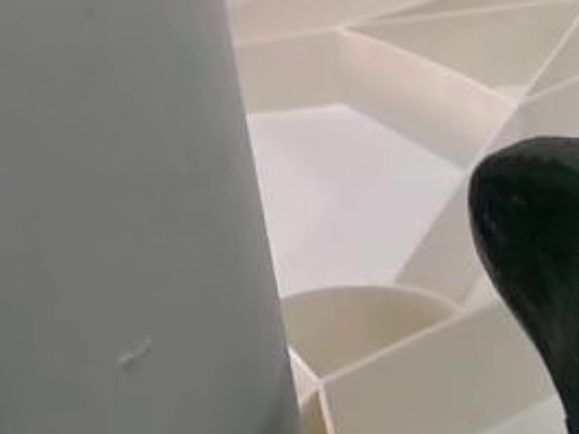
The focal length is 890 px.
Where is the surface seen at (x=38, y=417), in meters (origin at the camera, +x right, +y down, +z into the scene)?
(-0.022, 0.018, 0.077)

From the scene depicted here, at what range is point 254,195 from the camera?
0.083 m

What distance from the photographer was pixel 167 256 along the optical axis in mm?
76

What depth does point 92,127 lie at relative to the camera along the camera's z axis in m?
0.068

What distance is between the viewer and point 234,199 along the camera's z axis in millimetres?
79

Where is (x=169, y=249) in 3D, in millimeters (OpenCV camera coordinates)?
(-10, 3, 75)

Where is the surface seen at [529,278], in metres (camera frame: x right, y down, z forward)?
(0.023, 0.006, 0.093)

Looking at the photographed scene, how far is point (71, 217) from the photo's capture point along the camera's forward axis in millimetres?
70

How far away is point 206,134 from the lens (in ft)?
0.244

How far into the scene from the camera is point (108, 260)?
0.240 feet

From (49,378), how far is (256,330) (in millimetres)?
20

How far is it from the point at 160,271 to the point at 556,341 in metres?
0.040

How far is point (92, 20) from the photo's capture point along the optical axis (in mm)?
64

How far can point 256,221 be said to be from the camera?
84 mm

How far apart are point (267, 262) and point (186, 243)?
0.012 meters
